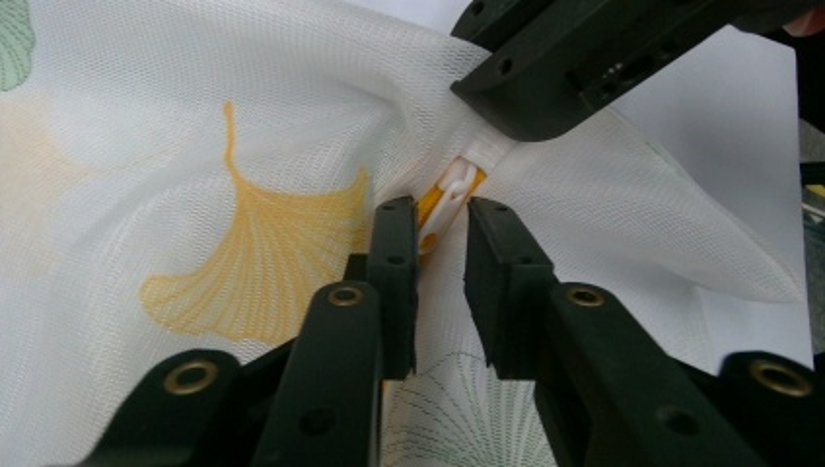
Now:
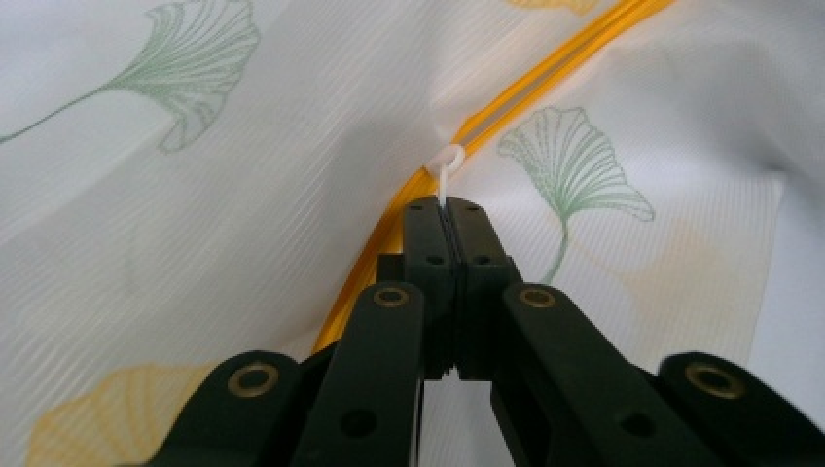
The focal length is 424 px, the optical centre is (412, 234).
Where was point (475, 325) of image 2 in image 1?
on the gripper
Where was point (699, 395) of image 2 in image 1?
on the gripper
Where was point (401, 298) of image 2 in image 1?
on the gripper
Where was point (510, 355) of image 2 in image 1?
on the gripper
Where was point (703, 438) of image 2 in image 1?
on the gripper
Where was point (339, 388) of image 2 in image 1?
on the gripper
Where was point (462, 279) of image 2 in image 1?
on the gripper
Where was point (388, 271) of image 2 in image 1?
on the gripper
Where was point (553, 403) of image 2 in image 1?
on the gripper
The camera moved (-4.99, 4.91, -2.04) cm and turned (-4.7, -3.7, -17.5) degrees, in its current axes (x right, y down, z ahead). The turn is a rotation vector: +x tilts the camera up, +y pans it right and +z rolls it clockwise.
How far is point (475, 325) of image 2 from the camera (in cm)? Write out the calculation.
Same point in image 1: it moves with the camera, so can't triangulate
Estimated depth ≈ 7.6 cm
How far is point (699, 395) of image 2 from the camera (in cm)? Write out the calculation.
Same point in image 1: it moves with the camera, so can't triangulate
Estimated depth ≈ 5.1 cm
